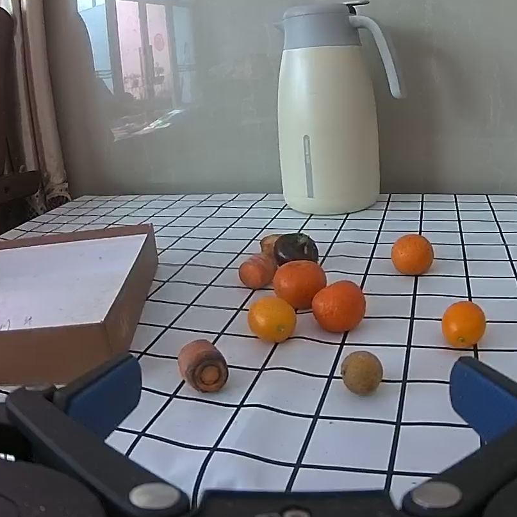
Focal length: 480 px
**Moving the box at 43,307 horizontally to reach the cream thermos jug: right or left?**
right

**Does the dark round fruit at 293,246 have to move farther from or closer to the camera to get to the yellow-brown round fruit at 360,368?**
closer

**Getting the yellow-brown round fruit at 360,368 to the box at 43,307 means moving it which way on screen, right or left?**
left

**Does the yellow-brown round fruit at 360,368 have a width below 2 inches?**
yes

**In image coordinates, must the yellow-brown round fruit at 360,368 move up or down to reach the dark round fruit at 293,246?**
up

